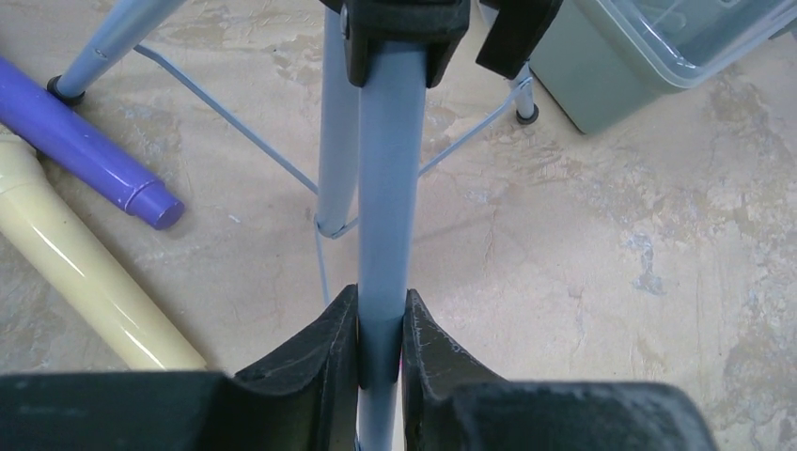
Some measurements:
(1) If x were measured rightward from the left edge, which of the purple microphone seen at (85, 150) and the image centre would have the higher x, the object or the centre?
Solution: the centre
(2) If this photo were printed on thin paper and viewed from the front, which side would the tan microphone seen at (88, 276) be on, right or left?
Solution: left
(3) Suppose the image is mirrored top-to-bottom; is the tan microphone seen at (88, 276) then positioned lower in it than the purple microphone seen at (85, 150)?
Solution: no
